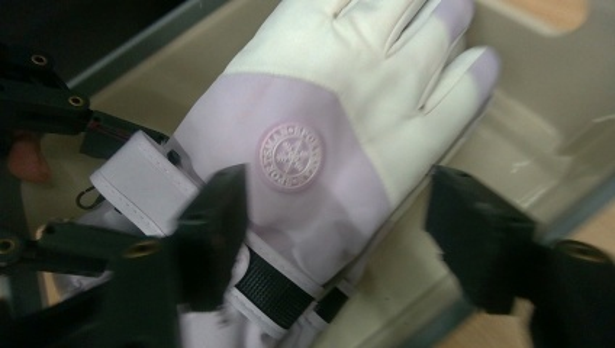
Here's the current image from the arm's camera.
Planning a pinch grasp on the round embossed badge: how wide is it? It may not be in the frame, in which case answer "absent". roughly 2.7 centimeters
